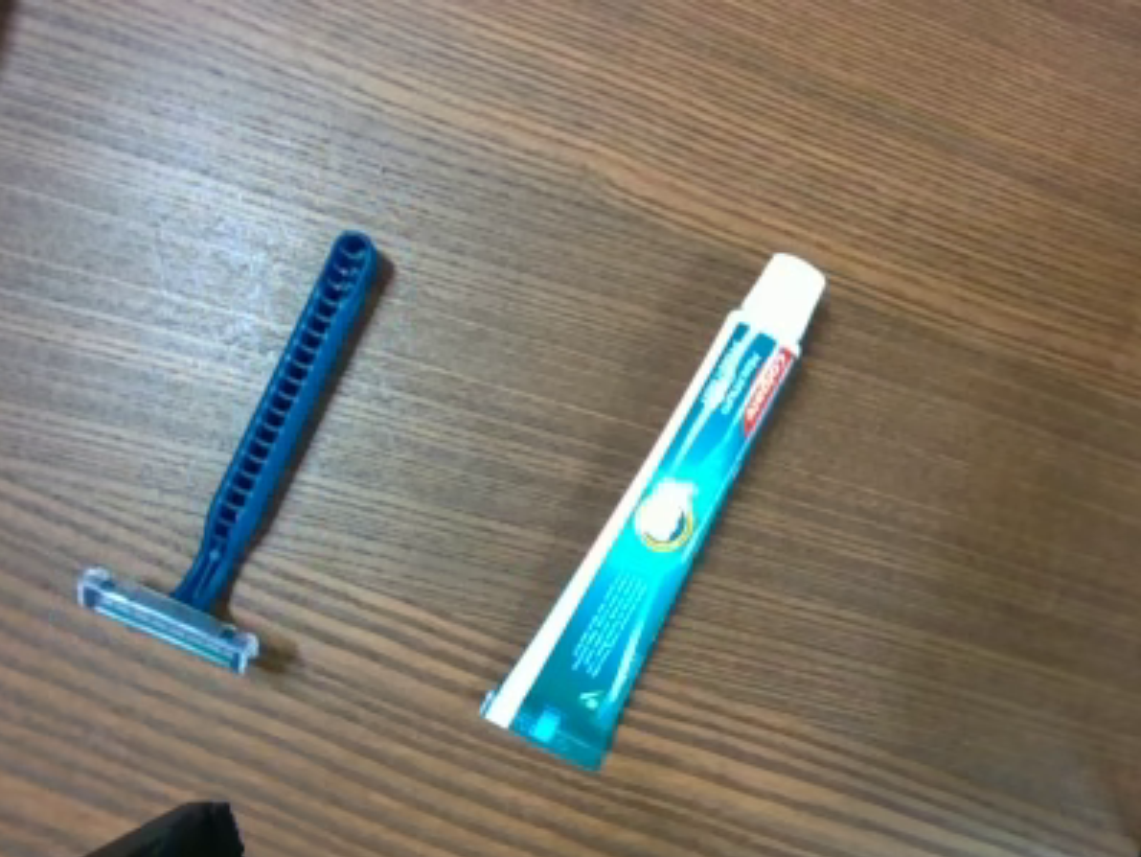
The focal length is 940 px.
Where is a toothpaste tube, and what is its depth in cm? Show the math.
Location: (556, 703)
Edges: (537, 741), (780, 254)
Size in the image = √((780 − 537)² + (741 − 254)²) = 544 px
True size ≈ 14.2 cm
Depth = focal length × true size ÷ size in the image = 940 × 14.2 ÷ 544 = 24.5 cm
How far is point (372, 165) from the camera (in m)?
0.247
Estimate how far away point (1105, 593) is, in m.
0.271
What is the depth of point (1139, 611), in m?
0.272
